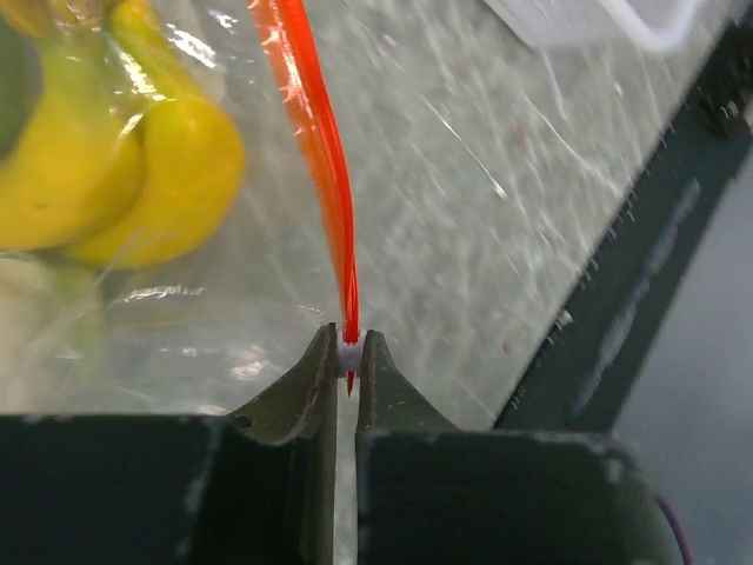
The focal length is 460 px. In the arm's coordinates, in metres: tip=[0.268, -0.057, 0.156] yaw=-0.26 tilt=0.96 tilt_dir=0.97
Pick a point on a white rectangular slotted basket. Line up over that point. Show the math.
White rectangular slotted basket: pixel (550, 24)
Where the gripper would land: (261, 313)
Offset right in the picture ≈ 0.199 m
Offset up in the picture ≈ 0.211 m
Picture right, in the arm's axes = (cos(yaw), sin(yaw)) = (cos(-0.26), sin(-0.26)) = (0.966, -0.257)
Picture up, in the arm's axes = (-sin(yaw), cos(yaw)) = (0.257, 0.966)
Move = offset right × picture right + offset up × picture up = 0.199 × (0.966, -0.257) + 0.211 × (0.257, 0.966) = (0.246, 0.153) m
Target = tip + move = (0.268, -0.057) + (0.246, 0.153) = (0.514, 0.096) m
Distance to move = √(0.246² + 0.153²) = 0.290 m
Already lined up (within 0.02 m)? 0.290 ≥ 0.02, so no
